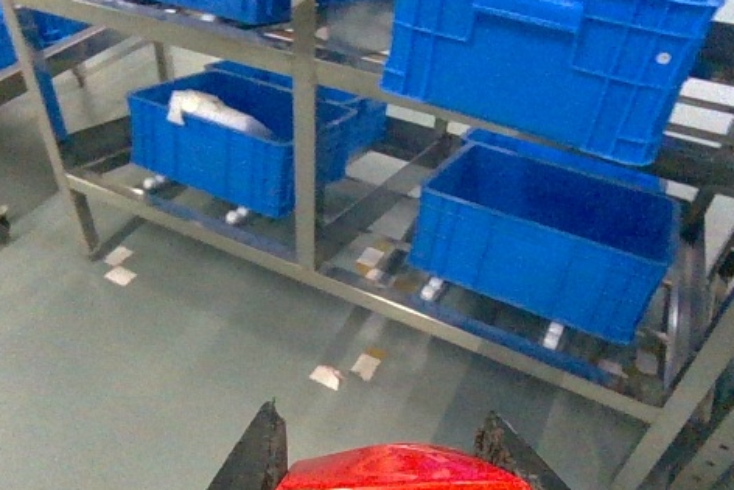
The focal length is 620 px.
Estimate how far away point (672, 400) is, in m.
0.929
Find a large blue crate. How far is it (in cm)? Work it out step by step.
Pixel: (559, 33)
Edge pixels: (396, 13), (694, 59)
Size in the image = √((694 − 396)² + (59 − 13)²) = 302 px
Real size ≈ 30.4 cm
Depth = focal length × real size ÷ size in the image = 620 × 30.4 ÷ 302 = 62.4 cm
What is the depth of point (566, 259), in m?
1.024
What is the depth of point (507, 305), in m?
1.241
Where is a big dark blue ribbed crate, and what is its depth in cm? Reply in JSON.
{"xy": [248, 170], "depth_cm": 126.5}
